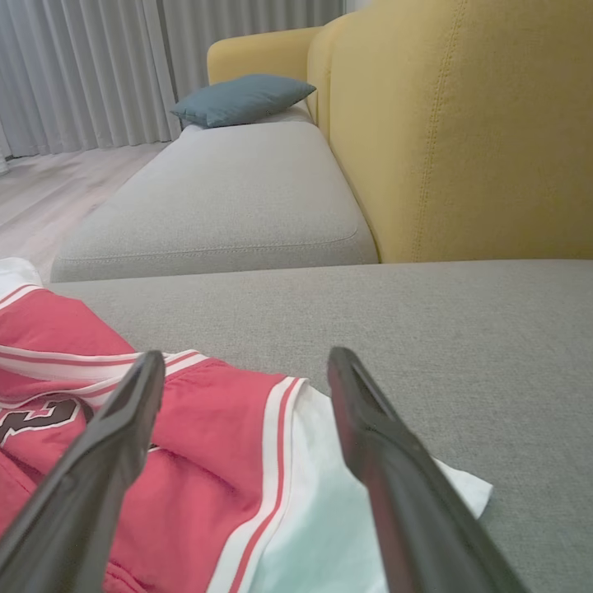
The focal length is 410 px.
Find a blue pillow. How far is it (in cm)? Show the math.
Location: (245, 100)
Opposite edges: (180, 118), (305, 83)
Apparent size = √((305 - 180)² + (118 - 83)²) = 130 px
Real size ≈ 53.6 cm
Depth = focal length × real size / apparent size = 410 × 53.6 / 130 = 169.0 cm
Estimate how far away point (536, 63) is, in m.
0.42
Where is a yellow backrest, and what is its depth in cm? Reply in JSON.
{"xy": [501, 101], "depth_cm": 44.3}
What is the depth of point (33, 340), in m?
0.31
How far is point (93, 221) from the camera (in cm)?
76.4
